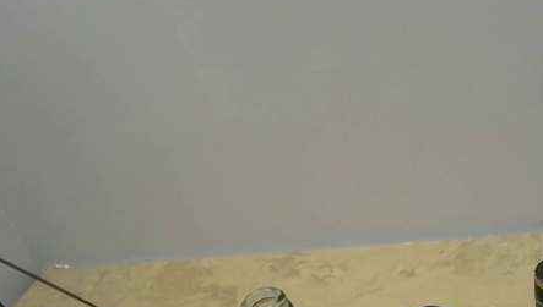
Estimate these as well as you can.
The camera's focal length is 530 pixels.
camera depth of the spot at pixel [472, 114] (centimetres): 66.8
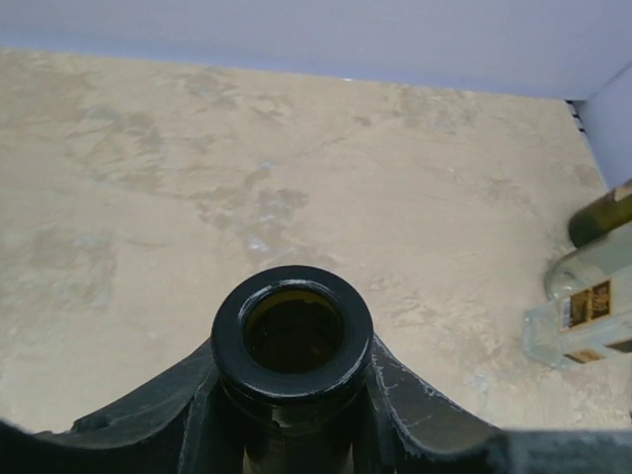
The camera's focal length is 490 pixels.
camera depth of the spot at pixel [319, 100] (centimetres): 63.6
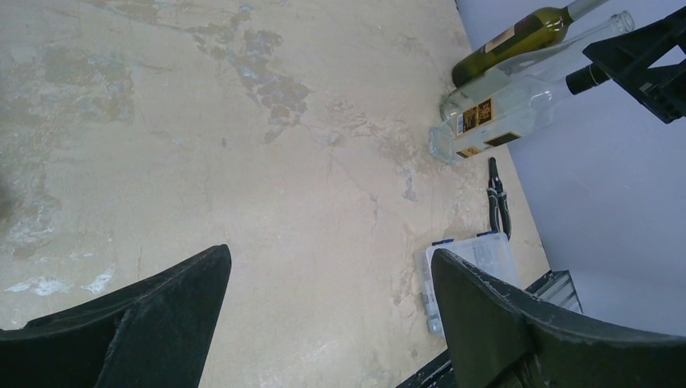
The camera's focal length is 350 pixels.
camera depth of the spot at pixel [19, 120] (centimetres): 31.7
